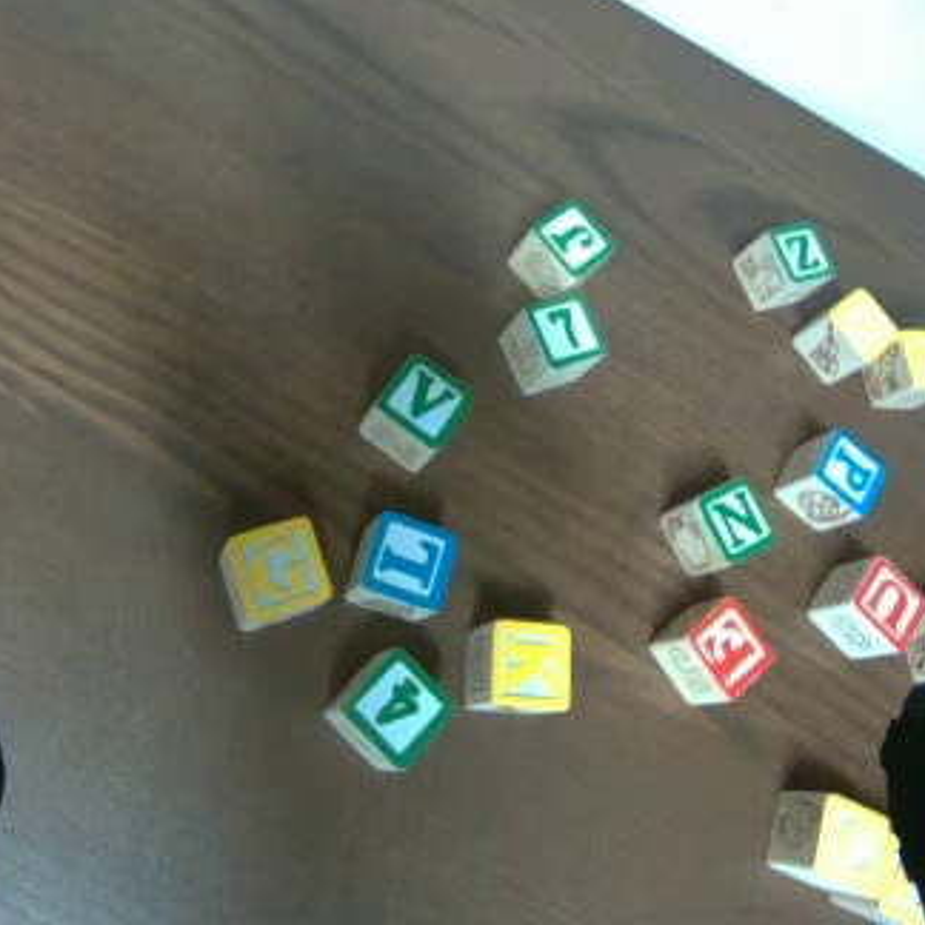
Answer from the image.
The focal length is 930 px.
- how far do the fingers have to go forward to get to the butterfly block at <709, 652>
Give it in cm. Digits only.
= 20.9
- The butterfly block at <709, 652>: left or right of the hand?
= right
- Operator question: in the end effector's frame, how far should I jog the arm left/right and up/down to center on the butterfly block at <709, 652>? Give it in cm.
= 10.6 right, then 16.8 down
